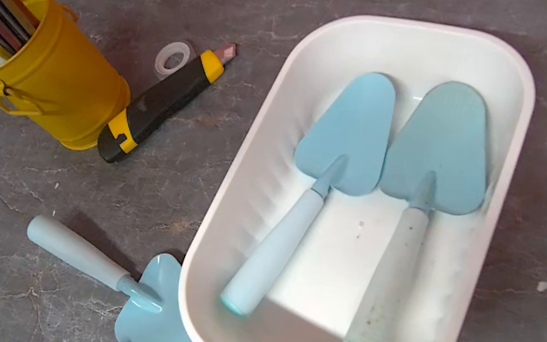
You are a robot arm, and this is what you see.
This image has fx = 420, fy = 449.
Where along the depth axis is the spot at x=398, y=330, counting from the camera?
The spot at x=398, y=330 sits about 10.7 inches away.
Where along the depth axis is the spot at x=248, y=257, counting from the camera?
The spot at x=248, y=257 sits about 12.1 inches away.
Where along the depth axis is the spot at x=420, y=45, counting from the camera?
The spot at x=420, y=45 sits about 12.2 inches away.
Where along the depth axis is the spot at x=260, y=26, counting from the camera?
The spot at x=260, y=26 sits about 17.6 inches away.
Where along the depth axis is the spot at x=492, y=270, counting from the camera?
The spot at x=492, y=270 sits about 10.8 inches away.
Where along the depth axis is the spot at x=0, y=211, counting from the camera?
The spot at x=0, y=211 sits about 17.3 inches away.
